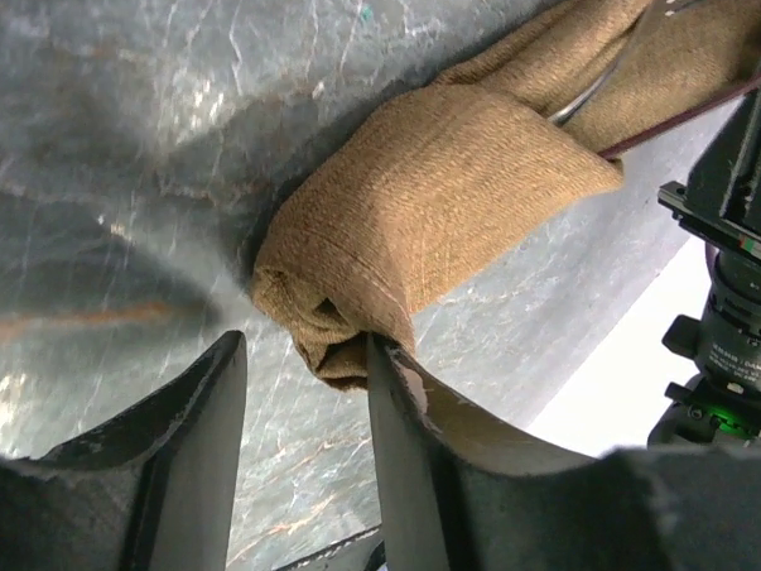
### how much do we shift the wrist sideways to center the fingers on the cloth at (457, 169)
A) left: 4.0 centimetres
B) right: 4.0 centimetres
B) right: 4.0 centimetres

### How far laterally do the gripper fingers have to travel to be aligned with the silver fork?
A) right: 12.6 centimetres
B) left: 12.6 centimetres
A) right: 12.6 centimetres

### Approach-axis distance from fingertips to the cloth, please.
3.0 centimetres.

